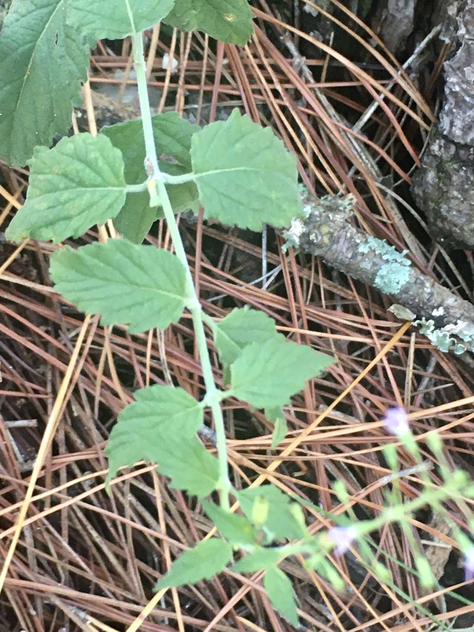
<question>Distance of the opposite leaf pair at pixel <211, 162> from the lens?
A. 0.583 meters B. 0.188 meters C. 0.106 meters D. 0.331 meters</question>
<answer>B. 0.188 meters</answer>
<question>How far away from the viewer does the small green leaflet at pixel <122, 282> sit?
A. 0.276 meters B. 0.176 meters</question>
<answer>B. 0.176 meters</answer>
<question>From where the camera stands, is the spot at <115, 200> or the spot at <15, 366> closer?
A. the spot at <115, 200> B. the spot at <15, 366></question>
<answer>A. the spot at <115, 200></answer>
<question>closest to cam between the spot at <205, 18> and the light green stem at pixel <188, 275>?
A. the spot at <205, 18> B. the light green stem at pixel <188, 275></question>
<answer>B. the light green stem at pixel <188, 275></answer>
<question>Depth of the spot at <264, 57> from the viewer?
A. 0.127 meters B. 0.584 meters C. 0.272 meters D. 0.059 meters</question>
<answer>C. 0.272 meters</answer>
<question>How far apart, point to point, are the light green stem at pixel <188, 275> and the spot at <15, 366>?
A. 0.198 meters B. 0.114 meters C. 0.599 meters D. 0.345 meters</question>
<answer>B. 0.114 meters</answer>
